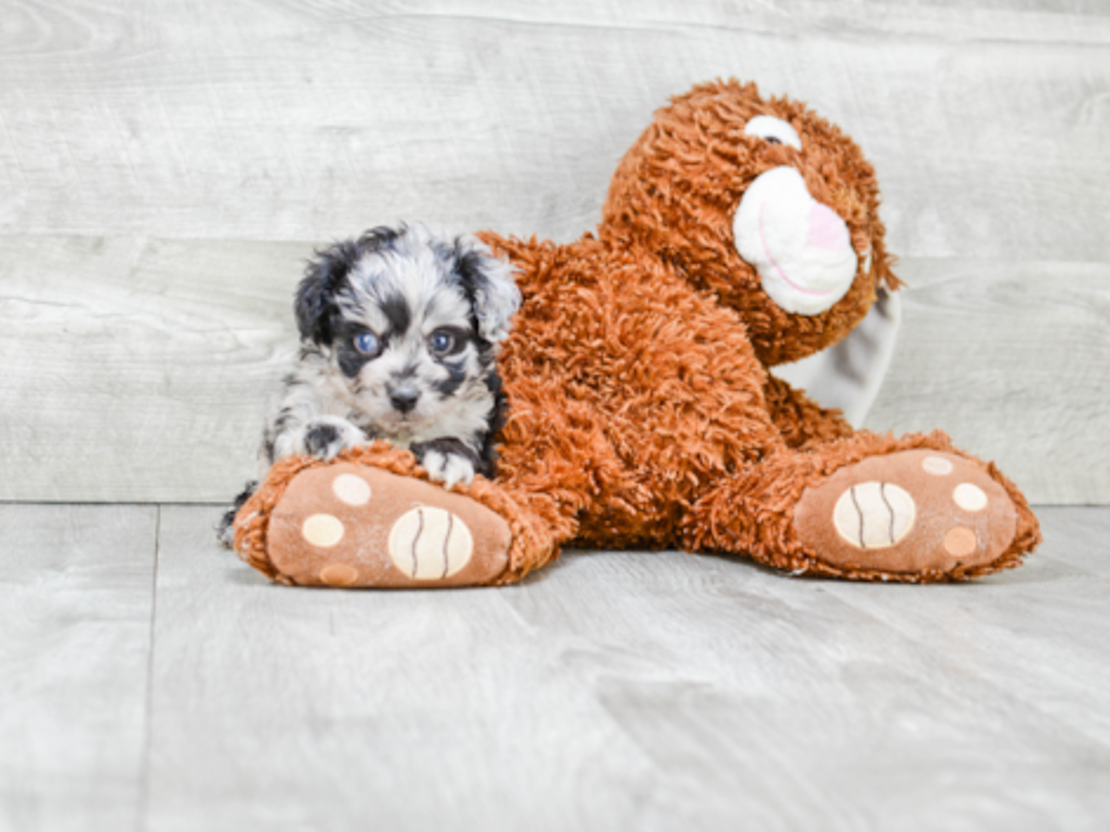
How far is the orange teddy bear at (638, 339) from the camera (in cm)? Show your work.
Endpoints: (232, 536), (1035, 521)
Physical size ~ 38.9 cm
Apparent size = sqrt((1035 - 232)**2 + (536 - 521)**2) = 803 px
Focal length ~ 1590 px
Depth = focal length * physical size / apparent size = 1590 * 38.9 / 803 = 77.0 cm
